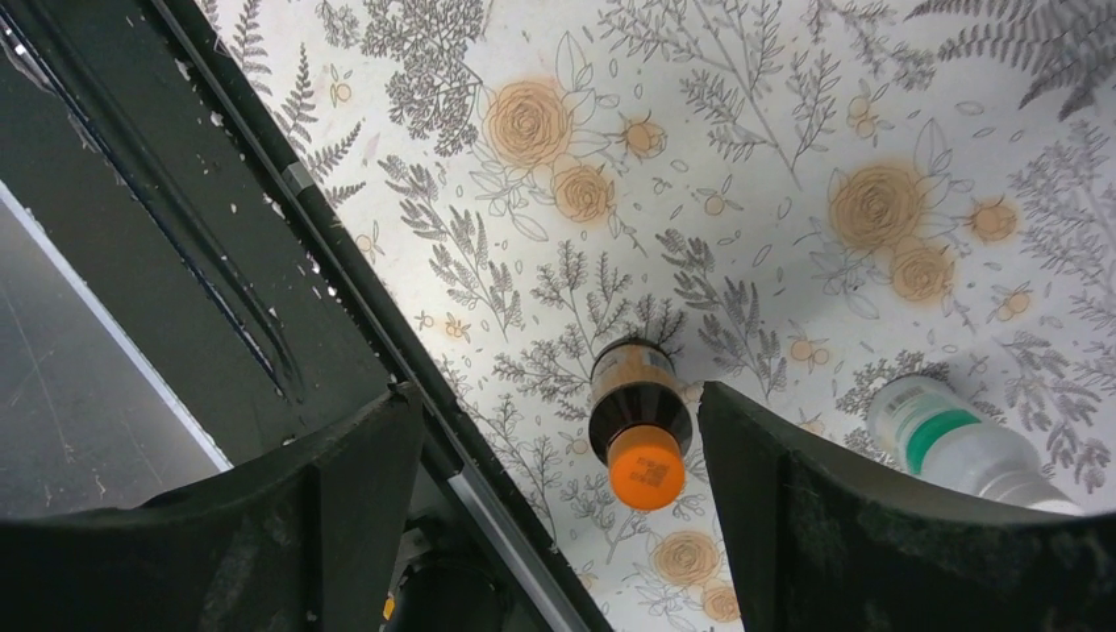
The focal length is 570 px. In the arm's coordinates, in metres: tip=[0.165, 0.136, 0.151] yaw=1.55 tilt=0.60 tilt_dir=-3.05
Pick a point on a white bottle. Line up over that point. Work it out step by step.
White bottle: at (962, 453)
Going straight down, the gripper lands at: (586, 278)
Offset right in the image ≈ 0.160 m
Offset up in the image ≈ -0.060 m
Image right, in the arm's axes = (cos(yaw), sin(yaw)) = (cos(1.55), sin(1.55)) = (0.021, 1.000)
Image up, in the arm's axes = (-sin(yaw), cos(yaw)) = (-1.000, 0.021)
Move = offset right × image right + offset up × image up = 0.160 × (0.021, 1.000) + (-0.060) × (-1.000, 0.021) = (0.063, 0.159) m
Target = tip + move = (0.165, 0.136) + (0.063, 0.159) = (0.228, 0.295) m
Distance to move = √(0.063² + 0.159²) = 0.171 m
Already lined up (within 0.02 m)? 0.171 ≥ 0.02, so no
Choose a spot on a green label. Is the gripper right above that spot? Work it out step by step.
Green label: at (946, 420)
Going straight down, the gripper lands at: (586, 278)
Offset right in the image ≈ 0.163 m
Offset up in the image ≈ -0.054 m
Image right, in the arm's axes = (cos(yaw), sin(yaw)) = (cos(1.55), sin(1.55)) = (0.021, 1.000)
Image up, in the arm's axes = (-sin(yaw), cos(yaw)) = (-1.000, 0.021)
Move = offset right × image right + offset up × image up = 0.163 × (0.021, 1.000) + (-0.054) × (-1.000, 0.021) = (0.057, 0.162) m
Target = tip + move = (0.165, 0.136) + (0.057, 0.162) = (0.222, 0.298) m
Distance to move = √(0.057² + 0.162²) = 0.172 m
Lined up (within 0.02 m)? 0.172 ≥ 0.02, so no
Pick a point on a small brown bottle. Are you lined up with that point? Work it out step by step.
Small brown bottle: at (641, 427)
Going straight down, the gripper lands at: (586, 278)
Offset right in the image ≈ 0.026 m
Offset up in the image ≈ -0.041 m
Image right, in the arm's axes = (cos(yaw), sin(yaw)) = (cos(1.55), sin(1.55)) = (0.021, 1.000)
Image up, in the arm's axes = (-sin(yaw), cos(yaw)) = (-1.000, 0.021)
Move = offset right × image right + offset up × image up = 0.026 × (0.021, 1.000) + (-0.041) × (-1.000, 0.021) = (0.042, 0.025) m
Target = tip + move = (0.165, 0.136) + (0.042, 0.025) = (0.207, 0.161) m
Distance to move = √(0.042² + 0.025²) = 0.049 m
Lined up (within 0.02 m)? 0.049 ≥ 0.02, so no
